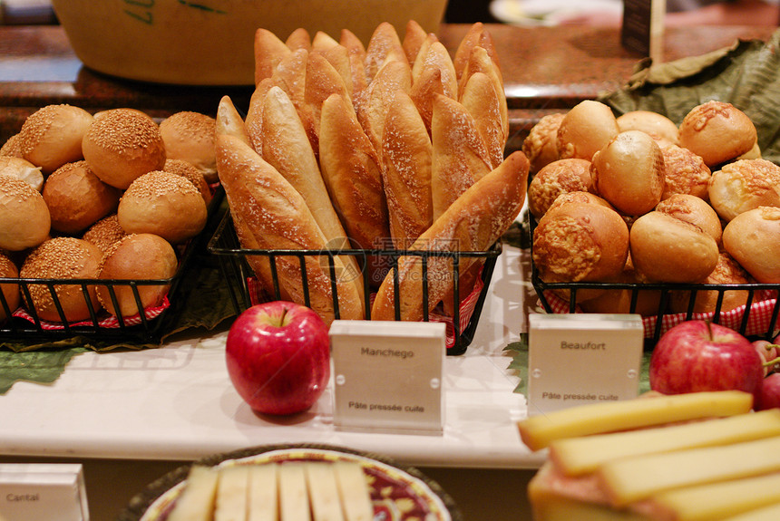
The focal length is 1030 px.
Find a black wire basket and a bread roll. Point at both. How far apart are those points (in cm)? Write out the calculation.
Black wire basket: pixel (386, 256), depth ≈ 78.7 cm
Bread roll: pixel (454, 235), depth ≈ 74.4 cm
Difference in the image plane ≈ 5.2 cm
Depth difference = 78.7 − 74.4 = 4.3 cm
Total distance = √(difference in the image plane² + depth difference²) = √(5.2² + 4.3²) = 6.7 cm
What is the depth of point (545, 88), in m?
1.033
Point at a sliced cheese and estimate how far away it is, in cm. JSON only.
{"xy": [630, 414], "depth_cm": 62.4}
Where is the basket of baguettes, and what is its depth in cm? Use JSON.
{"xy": [370, 176], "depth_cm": 79.7}
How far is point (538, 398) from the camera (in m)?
0.708
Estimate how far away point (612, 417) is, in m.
0.623
